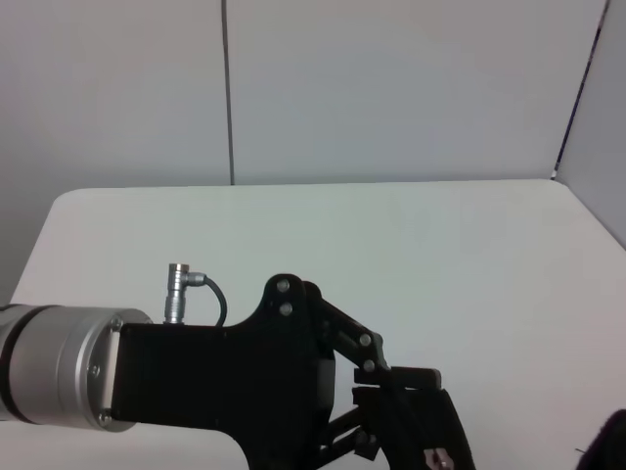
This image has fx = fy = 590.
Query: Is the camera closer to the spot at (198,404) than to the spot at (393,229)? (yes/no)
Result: yes
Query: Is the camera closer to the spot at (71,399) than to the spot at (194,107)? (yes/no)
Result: yes
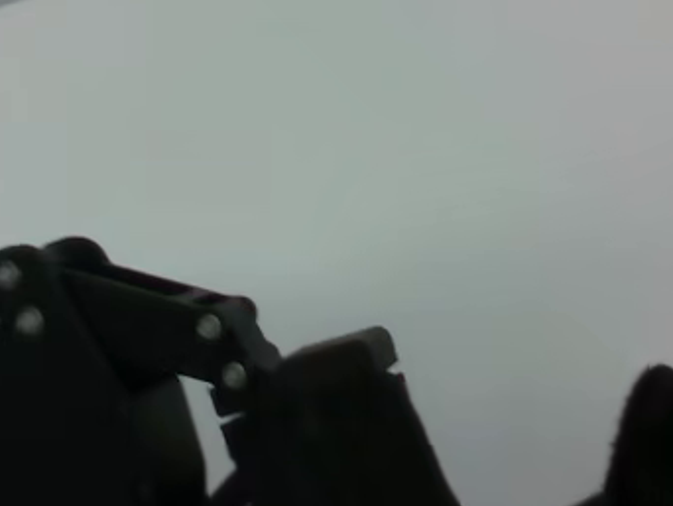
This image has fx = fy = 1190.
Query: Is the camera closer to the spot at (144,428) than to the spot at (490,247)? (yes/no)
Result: yes
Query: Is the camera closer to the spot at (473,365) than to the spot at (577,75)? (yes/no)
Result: yes
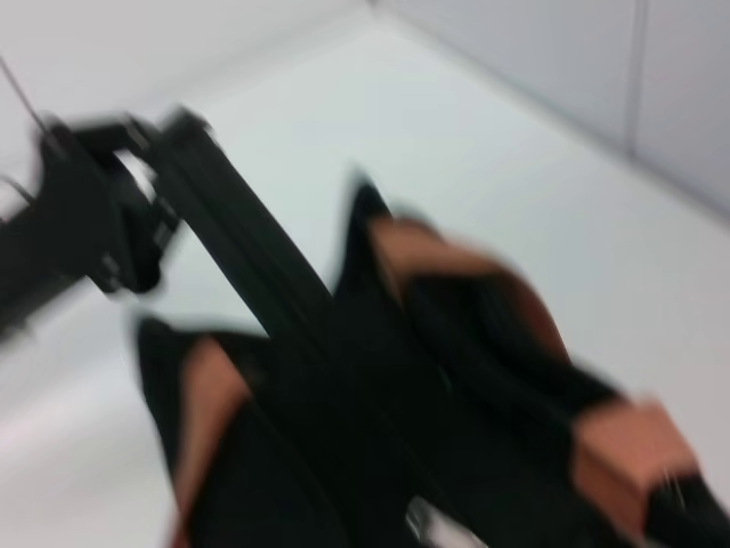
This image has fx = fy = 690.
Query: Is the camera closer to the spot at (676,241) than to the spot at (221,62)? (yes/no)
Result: yes
